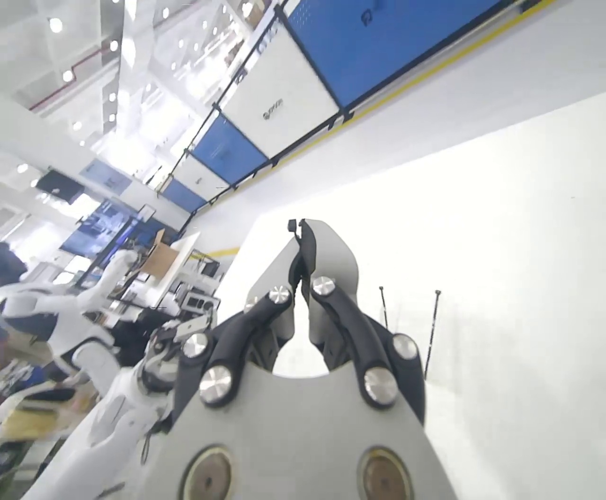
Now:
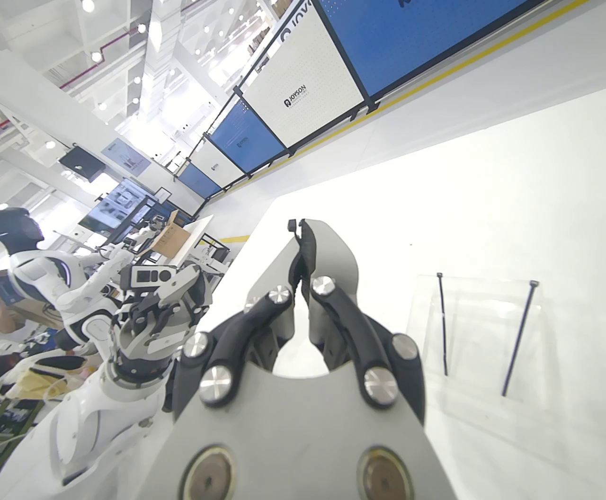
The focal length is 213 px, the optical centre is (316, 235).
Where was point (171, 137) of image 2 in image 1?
[151, 152]
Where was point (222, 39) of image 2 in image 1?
[197, 52]
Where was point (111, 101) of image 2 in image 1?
[86, 119]
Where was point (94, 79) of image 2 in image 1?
[67, 99]
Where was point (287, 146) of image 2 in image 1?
[269, 156]
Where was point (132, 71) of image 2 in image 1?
[106, 88]
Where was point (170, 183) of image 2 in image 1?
[154, 199]
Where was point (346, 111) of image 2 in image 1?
[323, 121]
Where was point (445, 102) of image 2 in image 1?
[413, 110]
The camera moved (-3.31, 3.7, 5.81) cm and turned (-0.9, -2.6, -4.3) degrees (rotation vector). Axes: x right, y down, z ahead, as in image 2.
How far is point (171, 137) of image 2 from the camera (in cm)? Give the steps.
Match in image 1: (151, 152)
Lens distortion: small
Without the rotation = (151, 152) rotated by (0.9, 2.6, 4.3) degrees = (171, 139)
Shift in y = 139 - 137 = 2 px, too small to triangulate
Estimated depth ≈ 467.8 cm
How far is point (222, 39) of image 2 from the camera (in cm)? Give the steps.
Match in image 1: (197, 52)
Lens distortion: small
Without the rotation = (197, 52) rotated by (0.9, 2.6, 4.3) degrees = (222, 42)
Shift in y = 42 - 39 = 3 px, too small to triangulate
Estimated depth ≈ 437.0 cm
